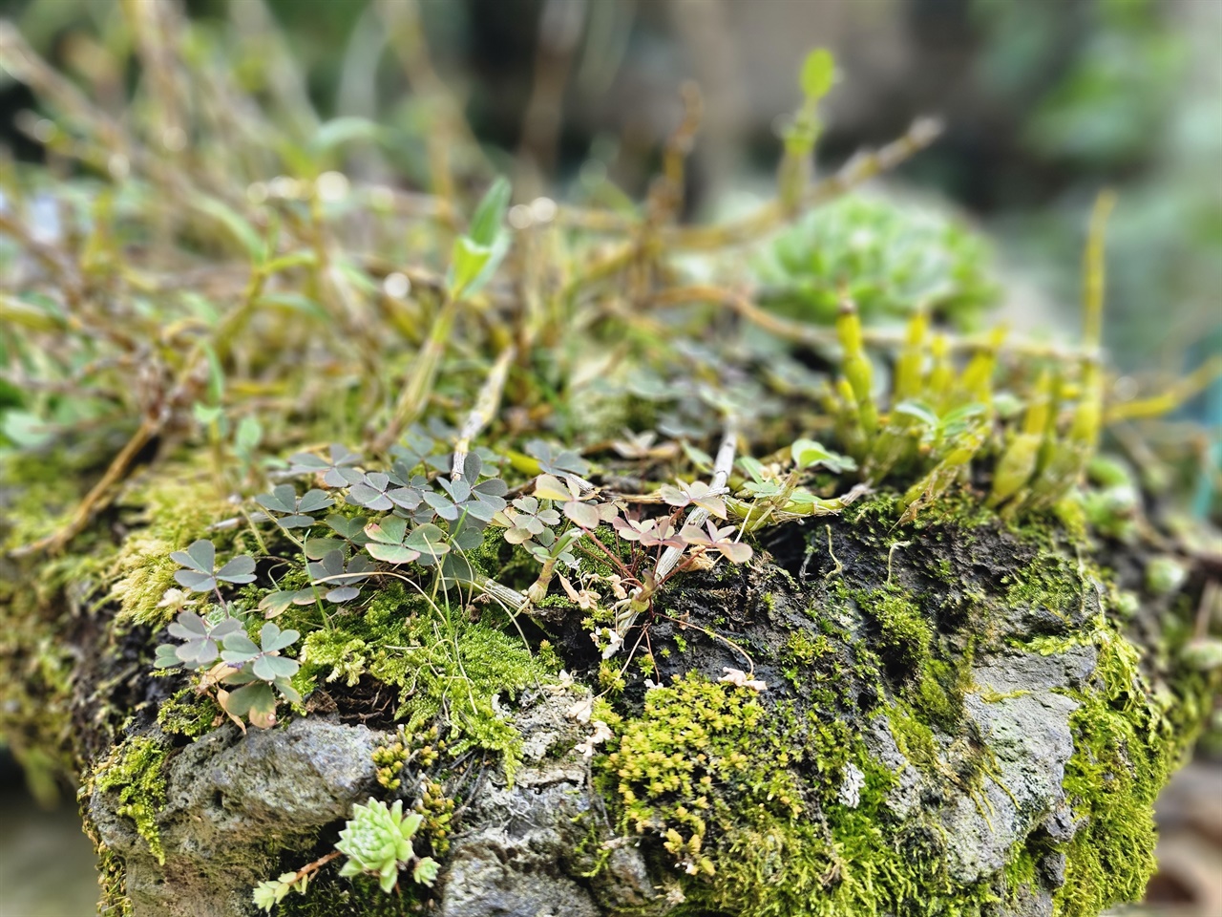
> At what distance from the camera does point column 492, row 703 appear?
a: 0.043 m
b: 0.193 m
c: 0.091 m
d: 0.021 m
b
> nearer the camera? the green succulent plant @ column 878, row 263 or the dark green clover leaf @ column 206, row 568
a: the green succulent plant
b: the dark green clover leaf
b
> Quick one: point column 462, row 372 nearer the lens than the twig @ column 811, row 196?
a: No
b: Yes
b
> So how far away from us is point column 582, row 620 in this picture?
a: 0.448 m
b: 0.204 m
b
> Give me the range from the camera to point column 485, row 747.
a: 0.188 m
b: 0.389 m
a
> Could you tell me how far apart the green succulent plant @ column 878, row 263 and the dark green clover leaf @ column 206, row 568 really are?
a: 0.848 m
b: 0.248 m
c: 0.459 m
b
